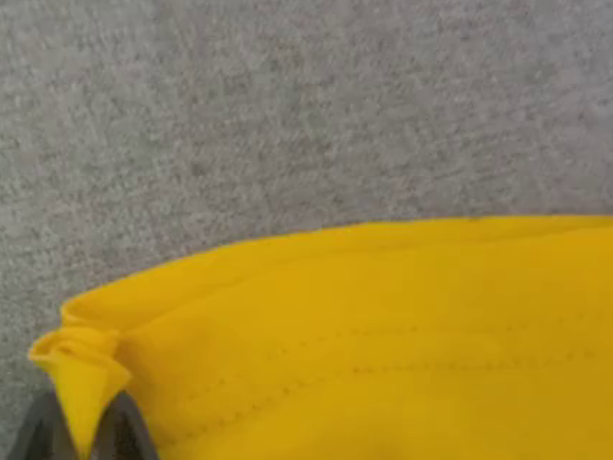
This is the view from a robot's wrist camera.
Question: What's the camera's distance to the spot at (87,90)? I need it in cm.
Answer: approximately 11.3cm

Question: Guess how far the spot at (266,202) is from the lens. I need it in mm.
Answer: approximately 117mm

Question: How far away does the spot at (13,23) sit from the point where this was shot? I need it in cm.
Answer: approximately 11.3cm

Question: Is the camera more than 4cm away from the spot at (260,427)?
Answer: yes

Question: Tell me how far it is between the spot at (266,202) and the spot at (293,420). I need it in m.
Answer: approximately 0.035m

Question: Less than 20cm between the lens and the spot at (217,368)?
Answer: yes

